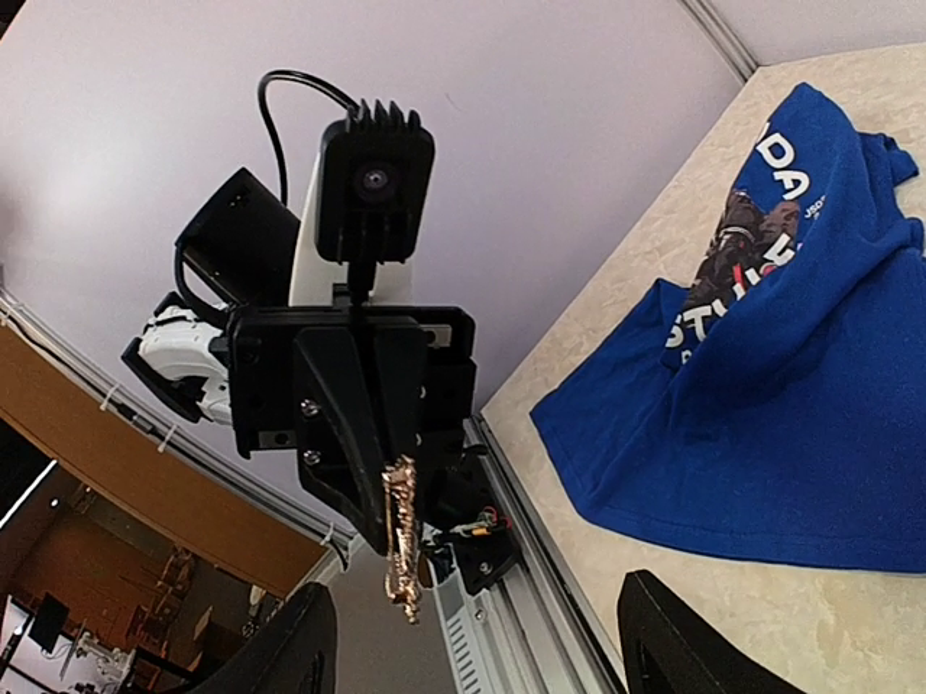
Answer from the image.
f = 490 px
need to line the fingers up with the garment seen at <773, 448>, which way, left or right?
Right
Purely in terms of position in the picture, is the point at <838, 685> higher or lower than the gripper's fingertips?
Lower
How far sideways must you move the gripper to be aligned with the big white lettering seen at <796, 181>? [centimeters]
27.1 cm right
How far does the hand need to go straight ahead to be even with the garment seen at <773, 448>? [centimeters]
~16.8 cm
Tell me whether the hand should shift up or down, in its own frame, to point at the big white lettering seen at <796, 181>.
Up
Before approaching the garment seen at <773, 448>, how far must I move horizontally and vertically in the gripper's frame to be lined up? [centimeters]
20.8 cm right; 9.5 cm down
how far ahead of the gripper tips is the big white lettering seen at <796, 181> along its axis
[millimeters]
~289 mm
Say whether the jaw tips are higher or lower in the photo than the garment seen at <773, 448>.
Lower
